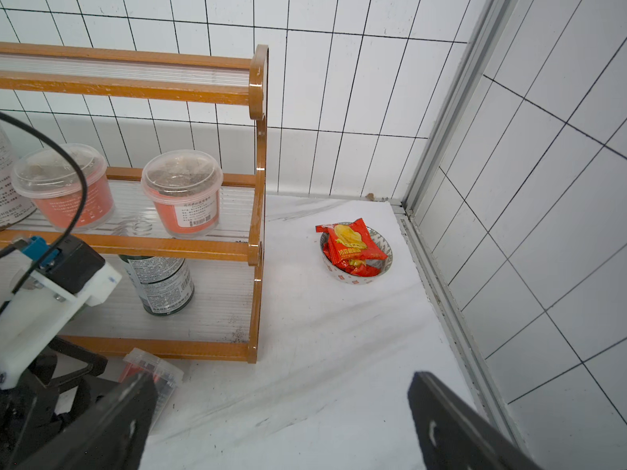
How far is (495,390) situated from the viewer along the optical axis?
0.42m

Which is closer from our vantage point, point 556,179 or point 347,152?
point 556,179

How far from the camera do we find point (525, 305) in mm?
397

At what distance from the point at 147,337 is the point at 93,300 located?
0.19m

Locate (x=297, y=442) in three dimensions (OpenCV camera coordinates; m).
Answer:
(-0.020, 0.218, 0.300)

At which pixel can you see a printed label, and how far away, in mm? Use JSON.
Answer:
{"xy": [159, 284], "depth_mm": 316}

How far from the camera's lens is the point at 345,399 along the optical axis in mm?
341

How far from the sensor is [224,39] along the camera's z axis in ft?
1.47

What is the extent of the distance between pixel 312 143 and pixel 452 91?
275 mm

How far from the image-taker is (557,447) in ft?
1.15

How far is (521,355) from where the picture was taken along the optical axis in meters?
0.40

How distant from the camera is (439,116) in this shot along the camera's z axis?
22.19 inches

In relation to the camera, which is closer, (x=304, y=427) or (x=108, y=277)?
(x=108, y=277)

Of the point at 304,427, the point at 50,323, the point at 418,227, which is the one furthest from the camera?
the point at 418,227

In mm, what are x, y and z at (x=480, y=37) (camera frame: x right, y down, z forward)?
(264, -297, 463)

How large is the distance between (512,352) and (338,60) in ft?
1.68

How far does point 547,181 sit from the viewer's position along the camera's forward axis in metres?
0.37

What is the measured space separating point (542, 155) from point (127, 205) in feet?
1.73
